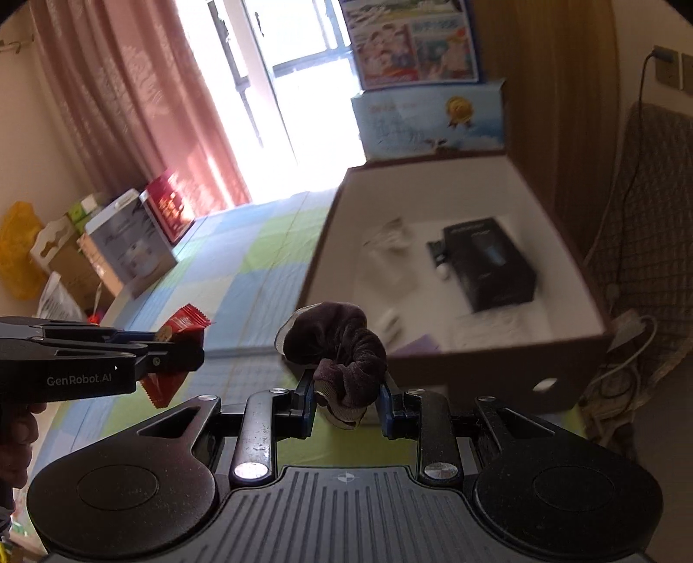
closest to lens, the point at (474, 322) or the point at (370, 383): the point at (370, 383)
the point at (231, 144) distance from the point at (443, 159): 127 centimeters
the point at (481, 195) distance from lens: 44 centimeters
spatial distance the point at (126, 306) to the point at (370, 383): 66 centimeters
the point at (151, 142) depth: 131 centimeters
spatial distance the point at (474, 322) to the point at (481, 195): 24 centimeters
